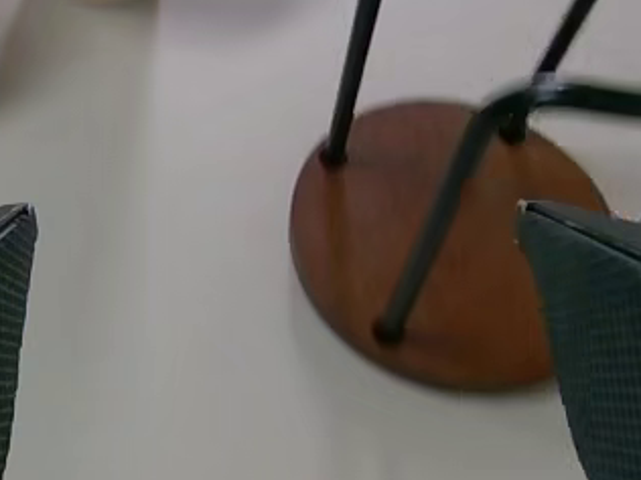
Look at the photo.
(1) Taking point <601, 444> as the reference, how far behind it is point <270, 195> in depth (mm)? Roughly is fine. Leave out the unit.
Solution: 184
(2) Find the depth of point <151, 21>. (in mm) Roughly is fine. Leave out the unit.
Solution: 310
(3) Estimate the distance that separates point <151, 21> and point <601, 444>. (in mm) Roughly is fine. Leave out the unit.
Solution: 261
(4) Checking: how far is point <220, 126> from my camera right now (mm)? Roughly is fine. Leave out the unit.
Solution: 288
